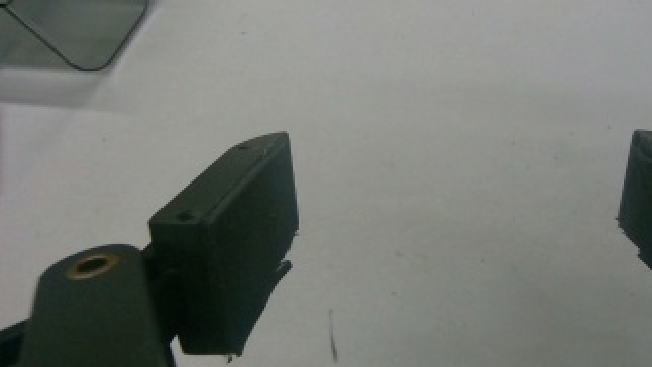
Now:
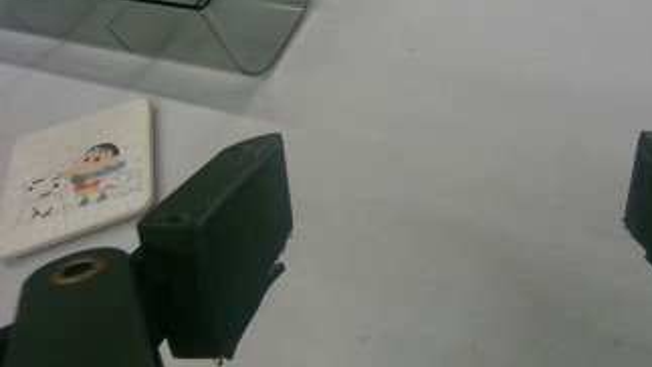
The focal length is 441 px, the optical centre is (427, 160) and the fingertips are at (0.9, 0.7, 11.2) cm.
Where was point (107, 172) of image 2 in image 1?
out of view
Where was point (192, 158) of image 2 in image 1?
[31, 154]
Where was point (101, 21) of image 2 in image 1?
out of view
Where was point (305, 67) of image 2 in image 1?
[146, 59]
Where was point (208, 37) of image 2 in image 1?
[26, 36]
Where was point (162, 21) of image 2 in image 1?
out of view
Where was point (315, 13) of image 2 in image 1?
[158, 10]
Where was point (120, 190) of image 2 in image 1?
out of view
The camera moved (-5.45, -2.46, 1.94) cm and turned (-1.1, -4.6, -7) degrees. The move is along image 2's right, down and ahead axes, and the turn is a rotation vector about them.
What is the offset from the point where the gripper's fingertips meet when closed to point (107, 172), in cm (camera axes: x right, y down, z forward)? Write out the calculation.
In image 1: out of view, so can't triangulate
Depth ≈ 16.7 cm
Right of the camera ≈ -12.3 cm
Down from the camera ≈ 0.5 cm
From the fingertips = (right, down, depth) − fingertips = (-12.3, 0.5, 16.7) − (0.9, 0.7, 11.2) = (-13.2, -0.2, 5.5) cm
Would closing now pinch that exact spot? no
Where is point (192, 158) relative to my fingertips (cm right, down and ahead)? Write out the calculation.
In image 1: (31, 154)
Lens distortion: small
Corrected for the turn = (31, 154) rotated by (1.1, 4.6, 7) degrees = (94, 103)
Shift in x = 94 − 192 = -98 px
Pixels from centre = 94 − 427 = -333 px
Depth = (focal length × move right − pixels from centre × move ahead) / shift = (441 × (-5.45) − (-333) × 1.94) / (-98) = (-2403.45 − (-646.02)) / (-98) = -1757.43 / (-98) = 17.9 cm
Right of the camera = (x − centre x) × depth / focal length = (192 − 427) × 17.9 / 441 = -9.5 cm
Down from the camera = (y − centre y) × depth / focal length = (158 − 160) × 17.9 / 441 = -0.1 cm
From the fingertips = (right, down, depth) − fingertips = (-9.5, -0.1, 17.9) − (0.9, 0.7, 11.2) = (-10.4, -0.8, 6.7) cm
Would closing now pinch that exact spot? no
